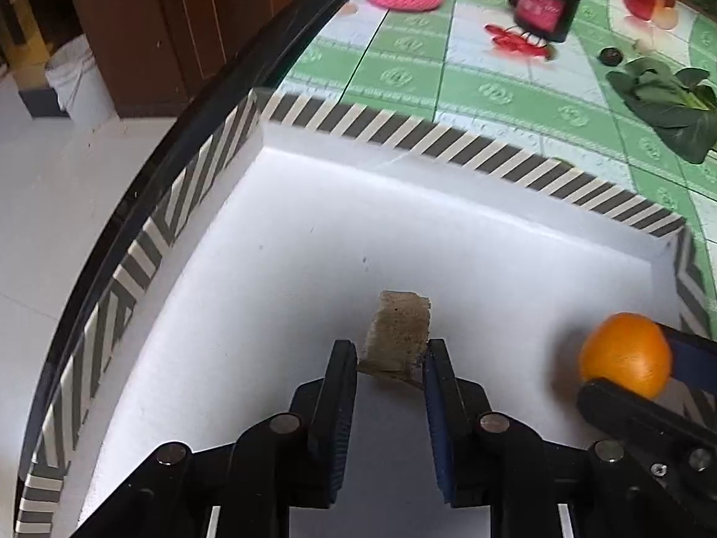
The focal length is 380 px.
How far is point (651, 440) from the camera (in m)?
0.08
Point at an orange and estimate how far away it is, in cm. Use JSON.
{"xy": [625, 354], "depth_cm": 10.3}
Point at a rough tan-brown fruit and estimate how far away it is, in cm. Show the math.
Location: (398, 333)
Edges: (388, 379), (411, 292)
Apparent size = √((411 − 388)² + (379 − 292)²) = 90 px
Physical size ≈ 2.8 cm
Depth = focal length × physical size / apparent size = 380 × 2.8 / 90 = 11.8 cm
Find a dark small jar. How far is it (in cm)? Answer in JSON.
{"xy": [545, 5], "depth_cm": 27.0}
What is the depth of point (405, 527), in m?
0.11
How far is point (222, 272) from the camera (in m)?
0.15
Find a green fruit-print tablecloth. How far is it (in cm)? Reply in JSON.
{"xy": [468, 83], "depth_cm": 24.0}
